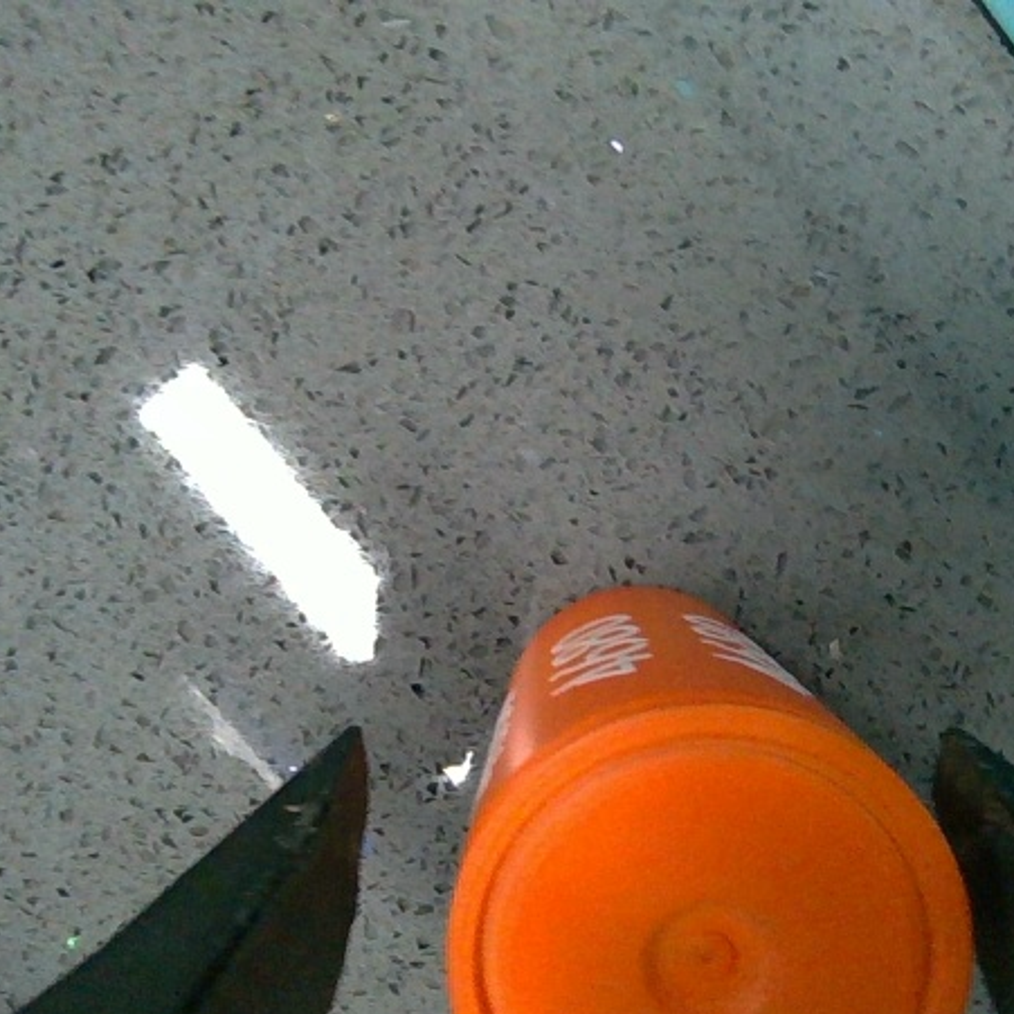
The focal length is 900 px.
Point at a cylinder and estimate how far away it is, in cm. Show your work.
Position in the image: (707, 889)
Edge pixels: (471, 833), (940, 833)
Apparent span = 940 − 471 = 469 px
True span ≈ 3.9 cm
Depth = focal length × true span / apparent span = 900 × 3.9 / 469 = 7.5 cm
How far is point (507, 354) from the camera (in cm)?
14.9
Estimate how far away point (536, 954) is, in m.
0.074
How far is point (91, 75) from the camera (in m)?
0.145
